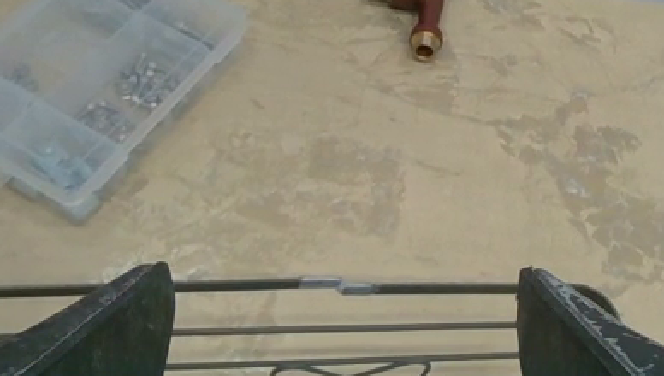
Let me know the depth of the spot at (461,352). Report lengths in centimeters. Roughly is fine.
approx. 48 cm
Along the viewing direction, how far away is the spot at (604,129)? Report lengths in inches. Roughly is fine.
approx. 24 in
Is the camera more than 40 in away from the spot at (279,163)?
no
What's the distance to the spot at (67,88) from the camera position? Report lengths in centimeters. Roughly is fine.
approx. 52 cm
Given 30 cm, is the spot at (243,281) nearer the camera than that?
no
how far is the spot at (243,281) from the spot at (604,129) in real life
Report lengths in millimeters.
approx. 332 mm
